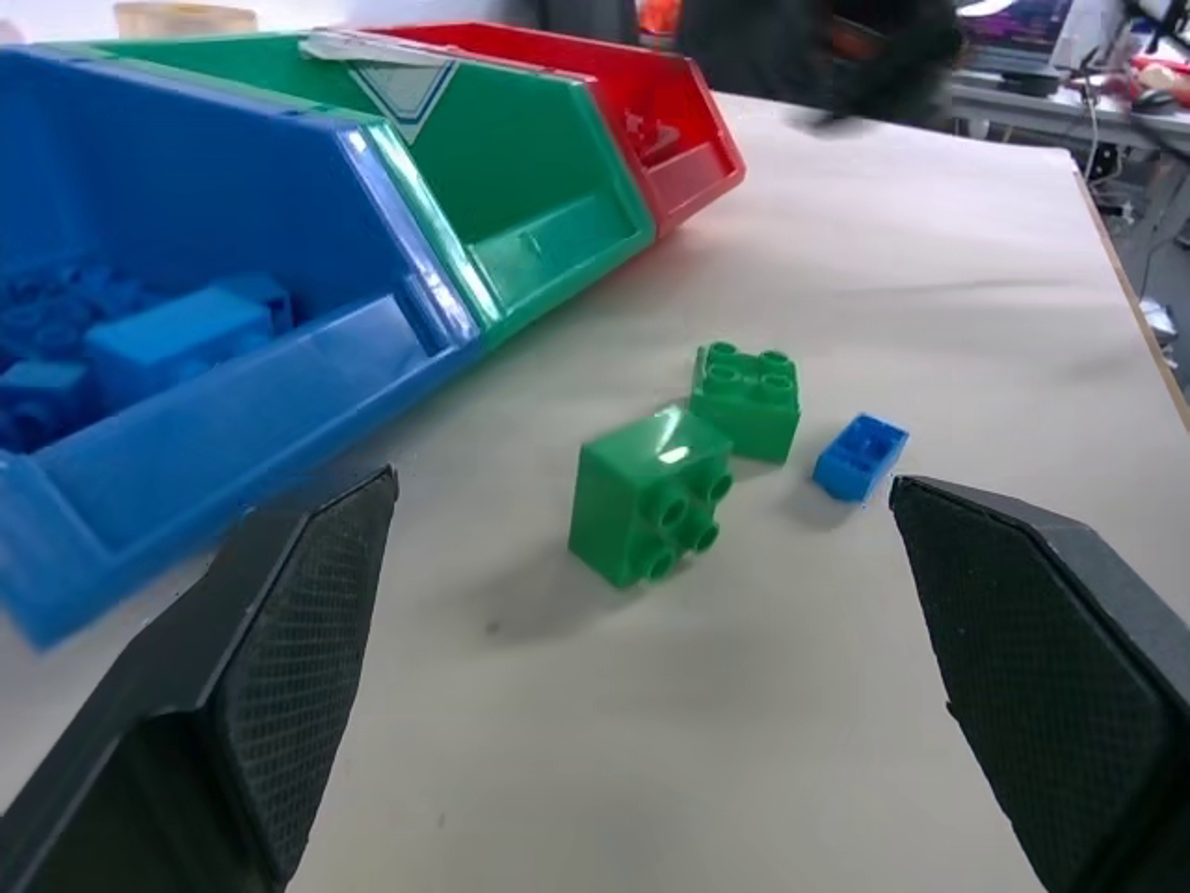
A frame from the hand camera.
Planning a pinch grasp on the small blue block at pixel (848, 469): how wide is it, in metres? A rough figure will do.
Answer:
~0.02 m.
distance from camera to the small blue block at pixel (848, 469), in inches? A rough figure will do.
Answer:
~8 in.
